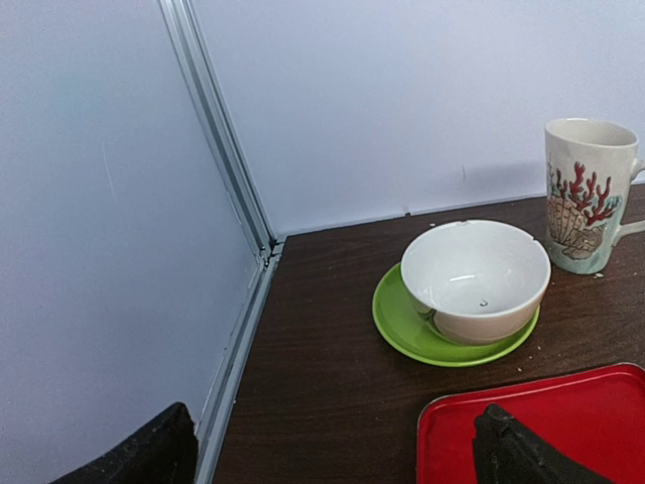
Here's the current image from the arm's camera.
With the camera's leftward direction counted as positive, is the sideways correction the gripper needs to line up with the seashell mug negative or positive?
negative
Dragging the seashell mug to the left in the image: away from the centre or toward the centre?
toward the centre
